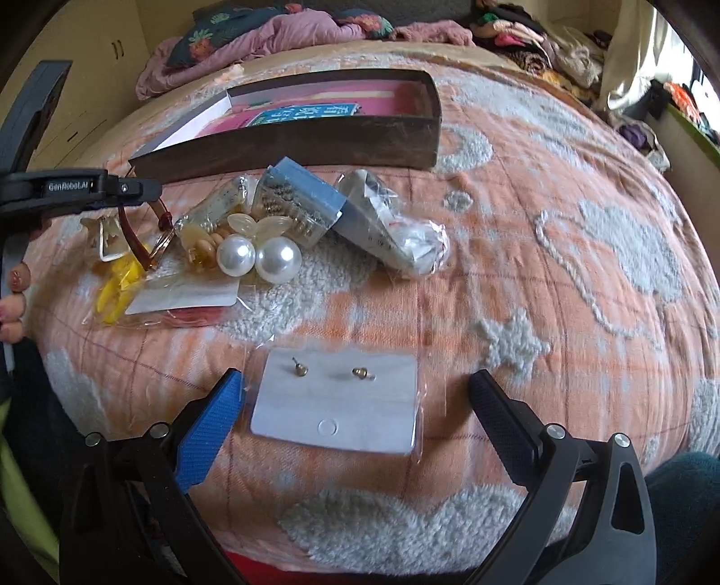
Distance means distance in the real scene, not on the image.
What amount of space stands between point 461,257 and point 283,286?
9.6 cm

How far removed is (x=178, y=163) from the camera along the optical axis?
0.19 m

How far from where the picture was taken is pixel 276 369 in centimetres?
11.1

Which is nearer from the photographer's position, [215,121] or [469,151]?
[469,151]

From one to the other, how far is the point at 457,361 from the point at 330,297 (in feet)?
0.22

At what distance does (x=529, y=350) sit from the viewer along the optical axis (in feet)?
0.35

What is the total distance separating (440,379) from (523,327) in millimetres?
48

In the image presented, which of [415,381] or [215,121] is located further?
[215,121]

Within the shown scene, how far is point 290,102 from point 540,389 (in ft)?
1.32

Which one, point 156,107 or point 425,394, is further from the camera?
point 156,107

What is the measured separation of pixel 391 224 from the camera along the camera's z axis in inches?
5.12

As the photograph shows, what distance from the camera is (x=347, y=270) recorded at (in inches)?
5.72

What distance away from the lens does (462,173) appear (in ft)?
0.57

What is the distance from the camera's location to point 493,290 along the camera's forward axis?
12.6cm

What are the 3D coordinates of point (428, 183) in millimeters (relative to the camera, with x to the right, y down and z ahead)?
(48, -76, 173)

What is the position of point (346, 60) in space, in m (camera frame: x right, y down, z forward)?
(-0.028, -0.588, 0.503)

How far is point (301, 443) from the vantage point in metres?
0.10
